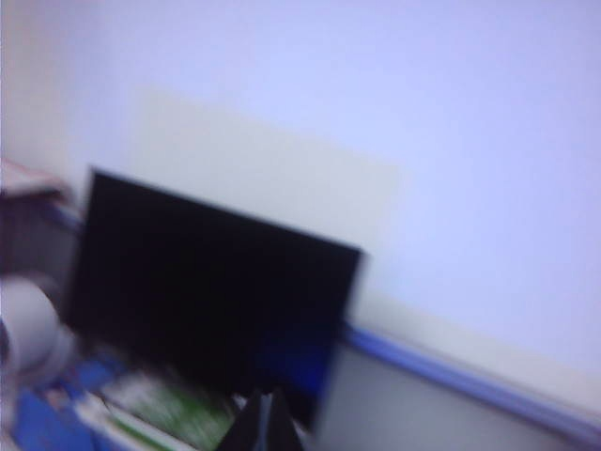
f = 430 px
- Tell me the distance from the camera to the blue-topped partition at (460, 377). (in inches)
- Depth: 26.3 in.
- How far is the monitor at (211, 292) from where the picture was taken? (in inches)
- 27.7 in or so.
- What's the distance from my viewpoint to the pale wall at (423, 113)? (in inches)
- Roughly 26.3 in.
- Could you tell me how far apart the pale wall at (423, 113) and the monitor at (211, 292) really are? (in inches)
- About 17.5 in.
- Checking: how far is the surface at (326, 323) from my camera right now? (in inches)
- 25.4 in or so.
- what is distance of the surface at (516, 129) to the camera
(in inches)
- 24.6 in.
- Camera-to-surface at (480, 94) range? (in inches)
- 25.1 in from the camera.
